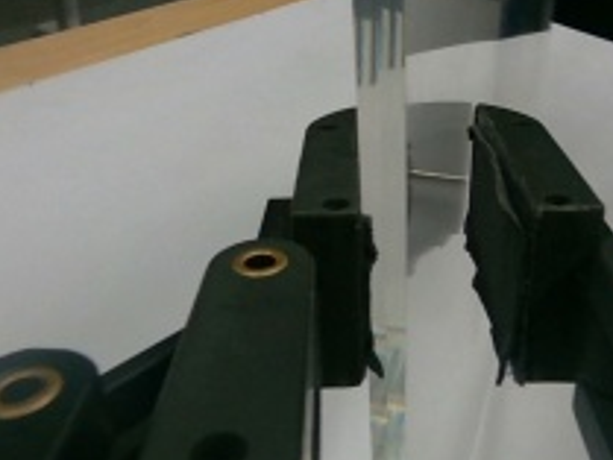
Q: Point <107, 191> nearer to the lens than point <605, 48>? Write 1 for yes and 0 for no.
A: 1
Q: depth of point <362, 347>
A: Roughly 9 cm.
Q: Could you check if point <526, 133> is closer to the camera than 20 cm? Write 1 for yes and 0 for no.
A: 1
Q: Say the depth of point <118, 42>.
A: Roughly 50 cm.
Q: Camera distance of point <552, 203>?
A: Roughly 8 cm.
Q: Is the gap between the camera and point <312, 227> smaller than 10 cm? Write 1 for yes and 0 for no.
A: 1
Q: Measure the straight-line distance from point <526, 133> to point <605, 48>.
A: Roughly 48 cm.
